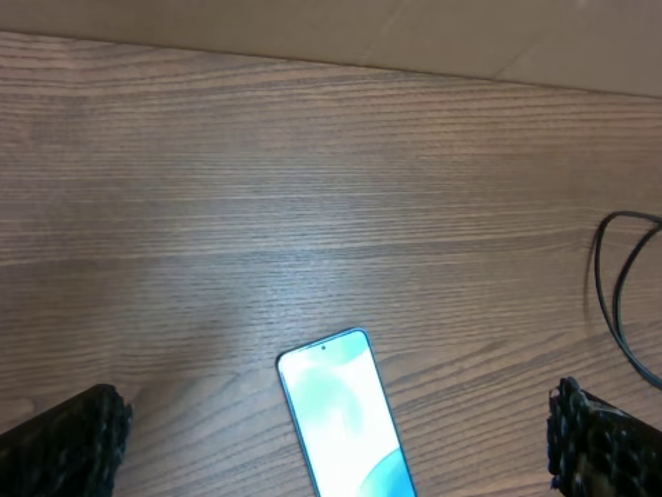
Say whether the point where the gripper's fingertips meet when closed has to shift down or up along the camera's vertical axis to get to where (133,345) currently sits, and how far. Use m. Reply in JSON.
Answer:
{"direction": "down", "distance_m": 0.035}

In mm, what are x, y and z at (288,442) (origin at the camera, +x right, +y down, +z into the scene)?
(-32, 147, 339)

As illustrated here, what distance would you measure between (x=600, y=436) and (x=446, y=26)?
35.5cm

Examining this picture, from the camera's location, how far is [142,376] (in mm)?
317

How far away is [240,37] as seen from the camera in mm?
351

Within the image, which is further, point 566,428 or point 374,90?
point 374,90

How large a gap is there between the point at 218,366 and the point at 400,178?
0.219 metres

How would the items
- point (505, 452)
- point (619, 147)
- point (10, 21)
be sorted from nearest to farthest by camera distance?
point (10, 21)
point (505, 452)
point (619, 147)

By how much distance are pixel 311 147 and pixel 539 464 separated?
352 mm

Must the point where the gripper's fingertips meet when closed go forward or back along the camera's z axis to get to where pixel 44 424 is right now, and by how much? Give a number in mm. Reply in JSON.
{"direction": "back", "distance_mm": 22}

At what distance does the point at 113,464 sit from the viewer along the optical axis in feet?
0.306

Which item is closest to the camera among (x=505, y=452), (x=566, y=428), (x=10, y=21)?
(x=566, y=428)

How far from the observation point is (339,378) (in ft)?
1.143

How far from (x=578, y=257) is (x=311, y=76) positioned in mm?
319

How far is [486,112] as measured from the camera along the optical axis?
1.444 feet

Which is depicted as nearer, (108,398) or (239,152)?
(108,398)

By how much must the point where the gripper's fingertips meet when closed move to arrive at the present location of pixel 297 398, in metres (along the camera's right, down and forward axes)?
(-0.027, 0.079, 0.243)

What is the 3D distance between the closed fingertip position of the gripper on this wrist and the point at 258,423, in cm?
26.4

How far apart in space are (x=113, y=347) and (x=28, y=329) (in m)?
0.054

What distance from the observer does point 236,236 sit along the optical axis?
35.0 cm

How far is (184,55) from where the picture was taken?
35.7 centimetres

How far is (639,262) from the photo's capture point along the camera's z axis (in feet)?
1.557

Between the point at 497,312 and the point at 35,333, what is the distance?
0.368 metres

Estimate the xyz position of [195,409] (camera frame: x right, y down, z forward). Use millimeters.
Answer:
(-98, 116, 323)

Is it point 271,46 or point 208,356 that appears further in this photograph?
point 271,46

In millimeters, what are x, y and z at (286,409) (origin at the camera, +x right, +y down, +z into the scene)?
(-34, 123, 342)

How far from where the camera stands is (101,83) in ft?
1.102
